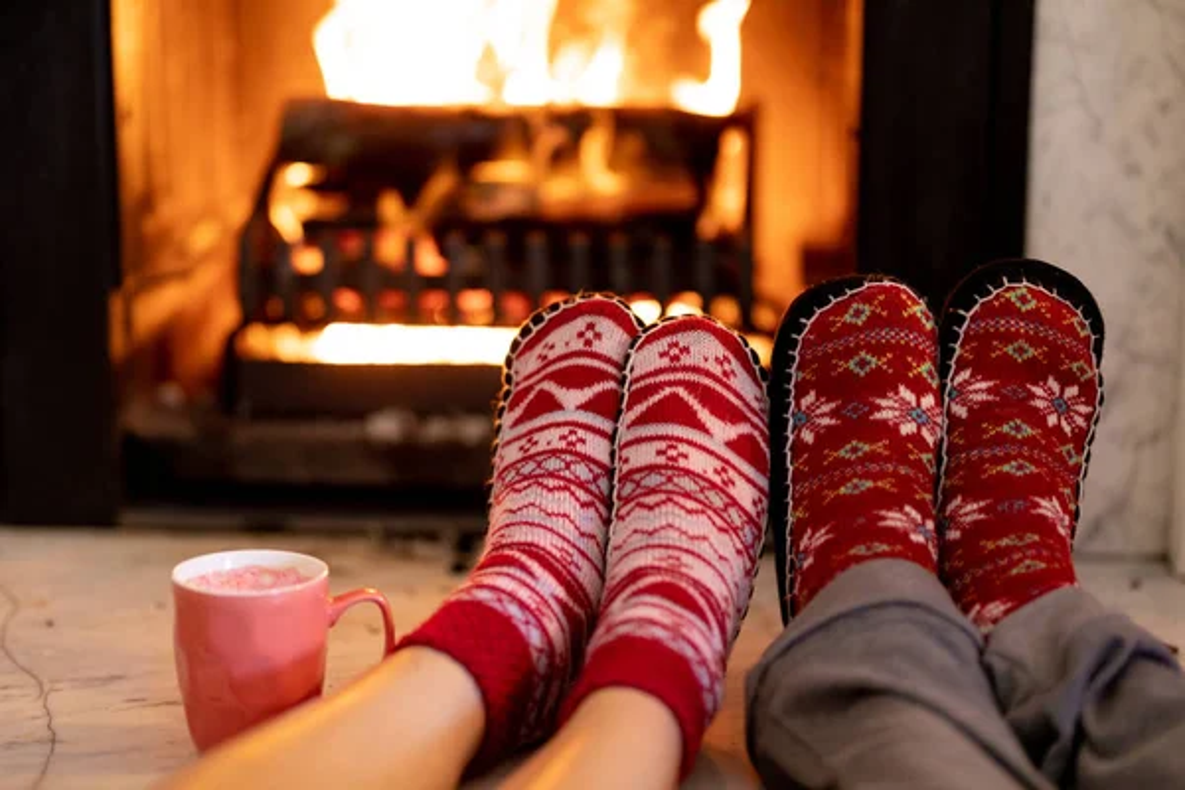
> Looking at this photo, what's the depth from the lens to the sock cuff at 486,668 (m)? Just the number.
1.084
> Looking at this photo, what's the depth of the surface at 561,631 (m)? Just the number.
1.158
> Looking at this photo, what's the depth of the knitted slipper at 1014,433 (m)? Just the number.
1.313
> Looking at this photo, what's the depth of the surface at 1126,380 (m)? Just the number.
1.562
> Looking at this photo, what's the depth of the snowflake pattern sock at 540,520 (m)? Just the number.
1.233
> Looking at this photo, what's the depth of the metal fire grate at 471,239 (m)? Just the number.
1.735
